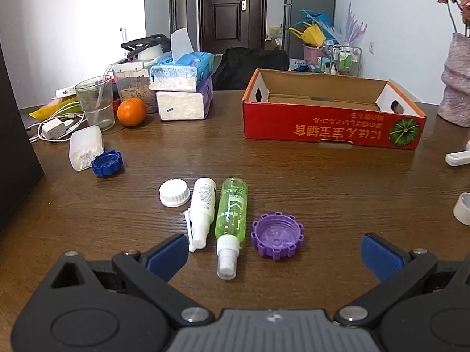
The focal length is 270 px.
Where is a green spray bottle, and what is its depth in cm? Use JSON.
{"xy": [231, 219], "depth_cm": 27.5}
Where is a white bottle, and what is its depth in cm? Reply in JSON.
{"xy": [201, 212], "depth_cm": 28.6}
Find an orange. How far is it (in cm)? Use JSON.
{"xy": [132, 109], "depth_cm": 48.5}
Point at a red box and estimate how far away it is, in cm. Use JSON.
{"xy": [283, 104], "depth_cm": 43.1}
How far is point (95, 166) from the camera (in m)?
0.35
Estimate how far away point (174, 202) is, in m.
0.32
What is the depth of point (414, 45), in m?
1.21
